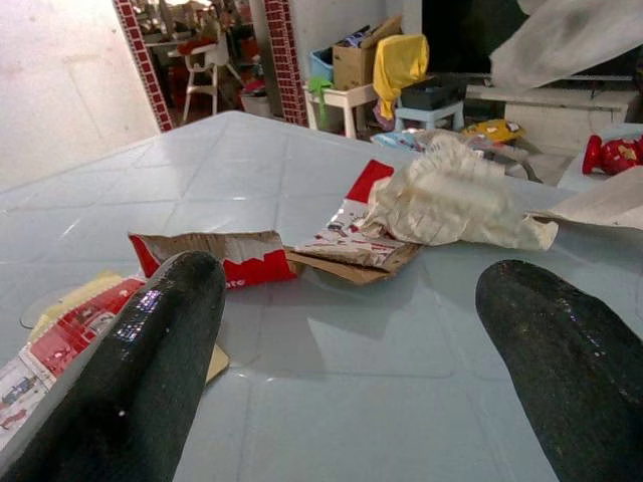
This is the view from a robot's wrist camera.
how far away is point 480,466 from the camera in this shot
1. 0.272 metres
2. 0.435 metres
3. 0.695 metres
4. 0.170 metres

4

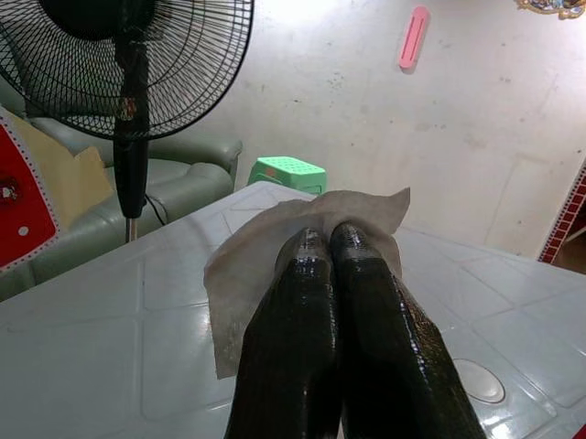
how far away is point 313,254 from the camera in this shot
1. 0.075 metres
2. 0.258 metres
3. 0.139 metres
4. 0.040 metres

1

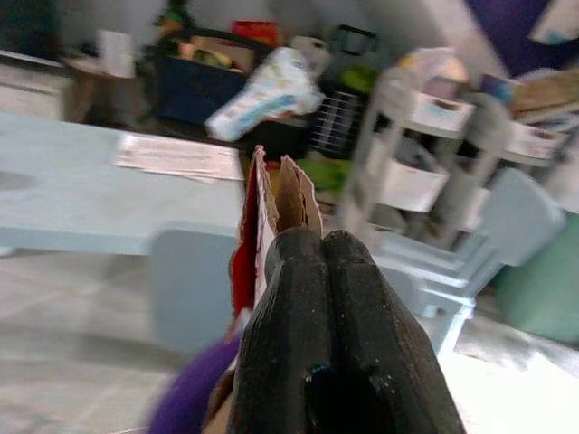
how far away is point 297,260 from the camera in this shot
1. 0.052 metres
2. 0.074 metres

2

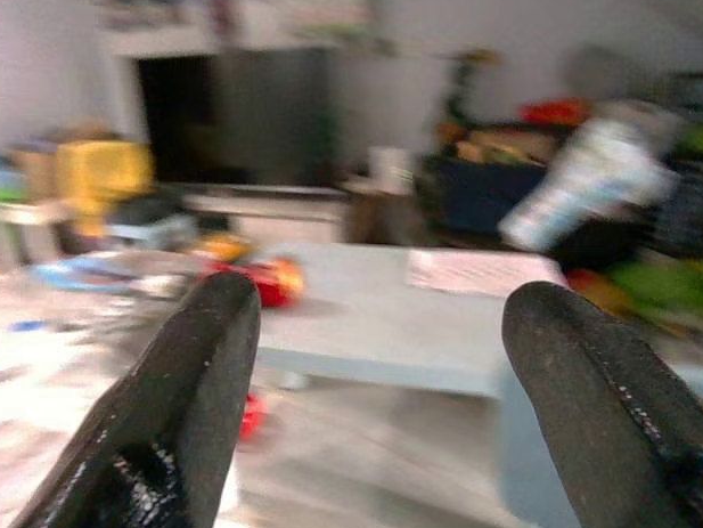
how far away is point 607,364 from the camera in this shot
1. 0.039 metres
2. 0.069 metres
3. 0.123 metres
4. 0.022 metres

2

